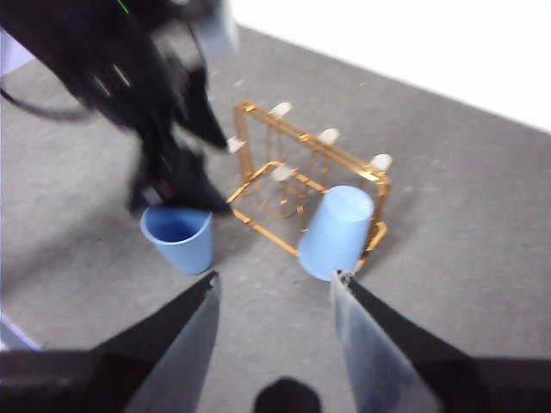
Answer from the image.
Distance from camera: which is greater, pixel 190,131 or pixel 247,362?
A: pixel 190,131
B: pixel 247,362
B

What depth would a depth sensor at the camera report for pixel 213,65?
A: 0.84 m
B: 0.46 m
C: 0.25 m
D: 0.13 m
A

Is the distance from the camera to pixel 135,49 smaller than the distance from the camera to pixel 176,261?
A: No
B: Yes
B

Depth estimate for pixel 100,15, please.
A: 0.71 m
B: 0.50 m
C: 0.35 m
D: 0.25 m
D

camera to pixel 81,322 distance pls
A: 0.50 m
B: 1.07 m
A

